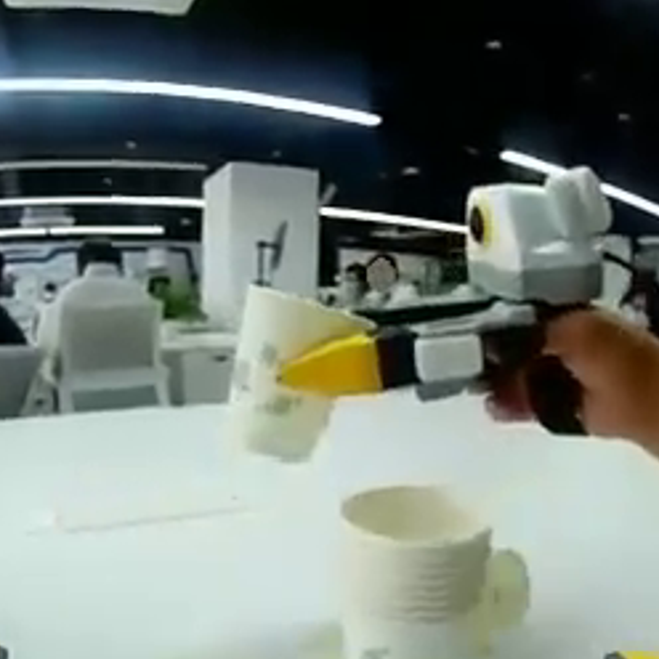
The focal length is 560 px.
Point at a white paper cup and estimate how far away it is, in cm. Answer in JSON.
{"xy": [280, 421], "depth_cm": 29.1}
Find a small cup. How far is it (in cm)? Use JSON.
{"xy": [426, 593], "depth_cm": 22.5}
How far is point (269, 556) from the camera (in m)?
0.479
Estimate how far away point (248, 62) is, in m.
3.262
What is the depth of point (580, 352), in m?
0.280
